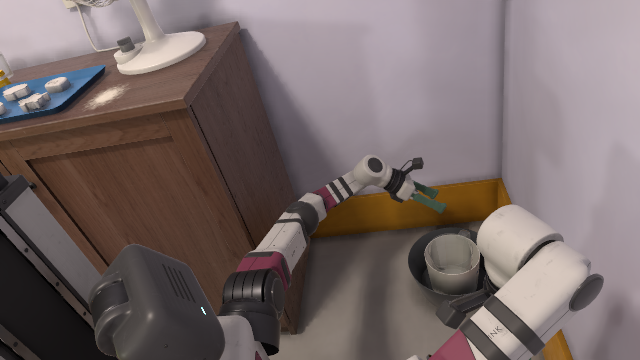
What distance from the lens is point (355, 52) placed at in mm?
1148

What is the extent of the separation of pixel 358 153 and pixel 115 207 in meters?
0.702

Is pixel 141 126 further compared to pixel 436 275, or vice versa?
pixel 436 275

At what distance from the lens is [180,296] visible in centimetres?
47.6

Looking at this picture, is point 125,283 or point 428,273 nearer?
point 125,283

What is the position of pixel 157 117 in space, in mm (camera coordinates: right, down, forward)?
(-308, -119, 822)

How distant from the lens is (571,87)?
2.317 ft

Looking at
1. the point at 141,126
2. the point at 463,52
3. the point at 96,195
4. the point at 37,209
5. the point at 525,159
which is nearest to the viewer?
the point at 37,209

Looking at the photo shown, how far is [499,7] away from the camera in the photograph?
1048mm

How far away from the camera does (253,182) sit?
3.576 feet

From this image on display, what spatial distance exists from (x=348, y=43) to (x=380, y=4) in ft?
0.411

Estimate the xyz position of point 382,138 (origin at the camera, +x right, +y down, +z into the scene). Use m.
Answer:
(0.188, -0.125, 1.305)

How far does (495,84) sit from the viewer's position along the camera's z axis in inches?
46.04

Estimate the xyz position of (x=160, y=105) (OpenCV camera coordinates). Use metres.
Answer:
(-0.291, -0.136, 0.791)

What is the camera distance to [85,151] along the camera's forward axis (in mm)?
899

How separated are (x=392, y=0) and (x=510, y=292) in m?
0.840

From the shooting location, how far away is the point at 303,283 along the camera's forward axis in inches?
55.63

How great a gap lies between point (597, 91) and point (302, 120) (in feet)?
2.663

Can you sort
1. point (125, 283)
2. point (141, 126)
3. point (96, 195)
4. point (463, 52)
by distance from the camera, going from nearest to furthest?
point (125, 283) < point (141, 126) < point (96, 195) < point (463, 52)

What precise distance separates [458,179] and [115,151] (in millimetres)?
989

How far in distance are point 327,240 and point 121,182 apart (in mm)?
790

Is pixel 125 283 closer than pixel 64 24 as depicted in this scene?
Yes

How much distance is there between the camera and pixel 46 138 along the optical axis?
877mm
